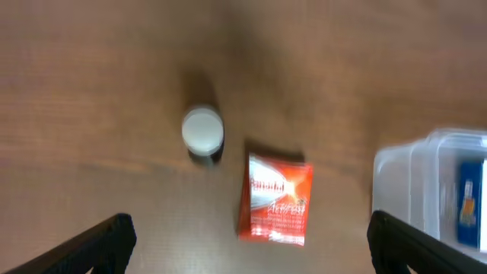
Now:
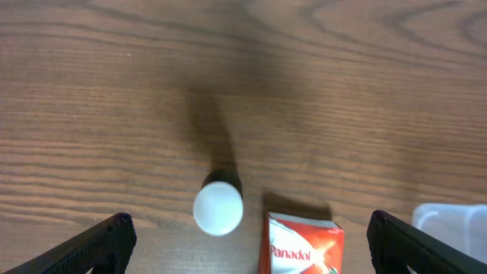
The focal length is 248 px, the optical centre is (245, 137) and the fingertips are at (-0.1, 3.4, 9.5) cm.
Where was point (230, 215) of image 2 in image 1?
[212, 135]
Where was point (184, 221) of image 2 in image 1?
[175, 166]
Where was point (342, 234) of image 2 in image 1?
[311, 170]
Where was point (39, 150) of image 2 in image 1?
[41, 105]
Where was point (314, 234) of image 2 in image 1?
[288, 169]
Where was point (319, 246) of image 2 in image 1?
[292, 179]
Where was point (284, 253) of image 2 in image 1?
[262, 184]
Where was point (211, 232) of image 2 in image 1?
[197, 148]
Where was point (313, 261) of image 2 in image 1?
[286, 191]
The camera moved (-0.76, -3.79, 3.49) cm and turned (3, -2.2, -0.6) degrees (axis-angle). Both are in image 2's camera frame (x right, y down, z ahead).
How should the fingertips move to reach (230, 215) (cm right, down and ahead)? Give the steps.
Match in image 1: (212, 135)
Lens distortion: small
Without the rotation = (212, 135) rotated by (-3, 2.2, 0.6) degrees = (222, 148)
Shift in y = 148 - 215 = -67 px
Pixels from centre = 148 - 137 = 11 px
Depth = (focal length * move down - pixels from centre * move ahead) / shift = (248 * (-3.79) - 11 * 3.49) / (-67) = (-939.92 - 38.39) / (-67) = -978.31 / (-67) = 14.6 cm
Right of the camera = (x - centre x) * depth / focal length = (230 - 245) * 14.6 / 248 = -0.9 cm
Down from the camera = (y - centre y) * depth / focal length = (215 - 137) * 14.6 / 248 = 4.6 cm
Offset = (right, down, depth) - fingertips = (-0.9, 4.6, 14.6) - (-0.1, 3.4, 9.5) = (-0.8, 1.2, 5.1) cm
Would closing now pinch that exact spot? no
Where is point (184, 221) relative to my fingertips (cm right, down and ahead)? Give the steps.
Match in image 1: (175, 166)
Lens distortion: small
Without the rotation = (175, 166) rotated by (-3, 2.2, 0.6) degrees = (184, 178)
Shift in y = 178 - 221 = -43 px
Pixels from centre = 178 - 137 = 41 px
Depth = (focal length * move down - pixels from centre * move ahead) / shift = (248 * (-3.79) - 41 * 3.49) / (-43) = (-939.92 - 143.09) / (-43) = -1083.01 / (-43) = 25.2 cm
Right of the camera = (x - centre x) * depth / focal length = (184 - 245) * 25.2 / 248 = -6.2 cm
Down from the camera = (y - centre y) * depth / focal length = (221 - 137) * 25.2 / 248 = 8.5 cm
Offset = (right, down, depth) - fingertips = (-6.2, 8.5, 25.2) - (-0.1, 3.4, 9.5) = (-6.1, 5.1, 15.7) cm
Would closing now pinch that exact spot? no
